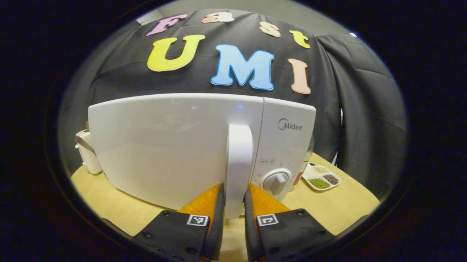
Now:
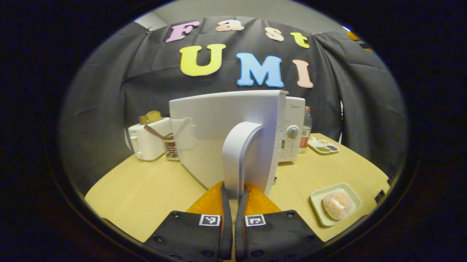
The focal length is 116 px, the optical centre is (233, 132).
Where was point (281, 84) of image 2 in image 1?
[271, 87]
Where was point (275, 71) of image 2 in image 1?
[264, 70]
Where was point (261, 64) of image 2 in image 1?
[246, 59]
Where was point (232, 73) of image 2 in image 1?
[207, 69]
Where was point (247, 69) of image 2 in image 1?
[227, 64]
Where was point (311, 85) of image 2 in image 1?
[309, 91]
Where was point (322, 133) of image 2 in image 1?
[316, 152]
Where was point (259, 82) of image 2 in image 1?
[241, 82]
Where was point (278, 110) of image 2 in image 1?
moved
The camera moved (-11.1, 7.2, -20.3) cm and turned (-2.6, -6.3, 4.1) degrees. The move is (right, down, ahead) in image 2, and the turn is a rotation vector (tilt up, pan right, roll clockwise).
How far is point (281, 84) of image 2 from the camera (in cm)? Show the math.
Same point in image 1: (271, 87)
Lens distortion: too large to triangulate
Depth: about 78.1 cm
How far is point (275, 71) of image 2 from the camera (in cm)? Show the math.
Same point in image 1: (264, 70)
Lens distortion: too large to triangulate
Depth: about 75.2 cm
